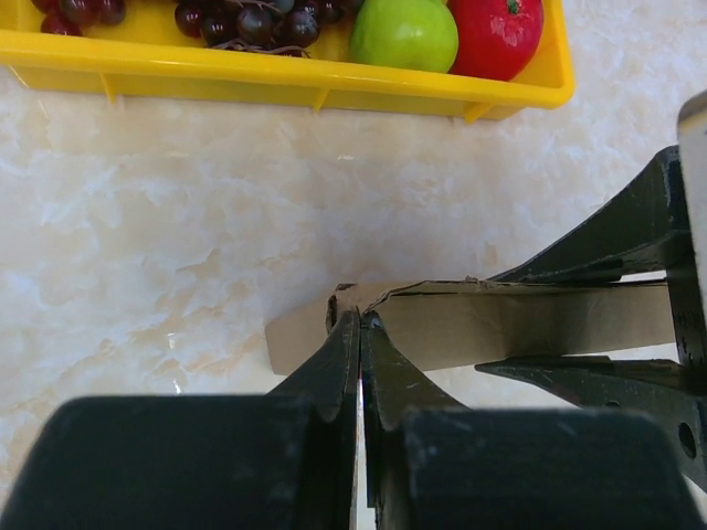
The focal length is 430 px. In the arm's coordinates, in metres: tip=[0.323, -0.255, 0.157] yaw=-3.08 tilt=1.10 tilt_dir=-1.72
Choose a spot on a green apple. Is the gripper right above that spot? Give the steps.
Green apple: at (399, 33)
Where the gripper would land: (293, 331)
Gap right in the image ≈ 0.054 m
Gap up in the image ≈ 0.183 m
Image right, in the arm's axes = (cos(yaw), sin(yaw)) = (cos(-3.08), sin(-3.08)) = (-0.998, -0.062)
Image up, in the arm's axes = (-sin(yaw), cos(yaw)) = (0.062, -0.998)
Move = gap right * image right + gap up * image up = 0.054 * (-0.998, -0.062) + 0.183 * (0.062, -0.998) = (-0.043, -0.186) m
Target = tip + move = (0.323, -0.255) + (-0.043, -0.186) = (0.280, -0.441) m
Distance to move = sqrt((-0.043)^2 + (-0.186)^2) = 0.191 m
Lined up (within 0.02 m)? 0.191 >= 0.02, so no
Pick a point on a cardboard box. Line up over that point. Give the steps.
Cardboard box: at (445, 325)
Where the gripper would land: (293, 331)
Gap right in the image ≈ 0.037 m
Gap up in the image ≈ 0.000 m
Image right, in the arm's axes = (cos(yaw), sin(yaw)) = (cos(-3.08), sin(-3.08)) = (-0.998, -0.062)
Image up, in the arm's axes = (-sin(yaw), cos(yaw)) = (0.062, -0.998)
Move = gap right * image right + gap up * image up = 0.037 * (-0.998, -0.062) + 0.000 * (0.062, -0.998) = (-0.037, -0.002) m
Target = tip + move = (0.323, -0.255) + (-0.037, -0.002) = (0.286, -0.257) m
Distance to move = sqrt((-0.037)^2 + (-0.002)^2) = 0.037 m
Already lined up (within 0.02 m)? 0.037 >= 0.02, so no
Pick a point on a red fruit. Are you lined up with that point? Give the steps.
Red fruit: at (499, 30)
Where the gripper would land: (293, 331)
Gap right in the image ≈ 0.128 m
Gap up in the image ≈ 0.203 m
Image right, in the arm's axes = (cos(yaw), sin(yaw)) = (cos(-3.08), sin(-3.08)) = (-0.998, -0.062)
Image up, in the arm's axes = (-sin(yaw), cos(yaw)) = (0.062, -0.998)
Move = gap right * image right + gap up * image up = 0.128 * (-0.998, -0.062) + 0.203 * (0.062, -0.998) = (-0.115, -0.211) m
Target = tip + move = (0.323, -0.255) + (-0.115, -0.211) = (0.208, -0.466) m
Distance to move = sqrt((-0.115)^2 + (-0.211)^2) = 0.240 m
Lined up (within 0.02 m)? 0.240 >= 0.02, so no
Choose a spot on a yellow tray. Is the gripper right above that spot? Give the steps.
Yellow tray: at (140, 57)
Where the gripper would land: (293, 331)
Gap right in the image ≈ -0.087 m
Gap up in the image ≈ 0.131 m
Image right, in the arm's axes = (cos(yaw), sin(yaw)) = (cos(-3.08), sin(-3.08)) = (-0.998, -0.062)
Image up, in the arm's axes = (-sin(yaw), cos(yaw)) = (0.062, -0.998)
Move = gap right * image right + gap up * image up = -0.087 * (-0.998, -0.062) + 0.131 * (0.062, -0.998) = (0.095, -0.125) m
Target = tip + move = (0.323, -0.255) + (0.095, -0.125) = (0.418, -0.380) m
Distance to move = sqrt(0.095^2 + (-0.125)^2) = 0.157 m
Lined up (within 0.02 m)? 0.157 >= 0.02, so no
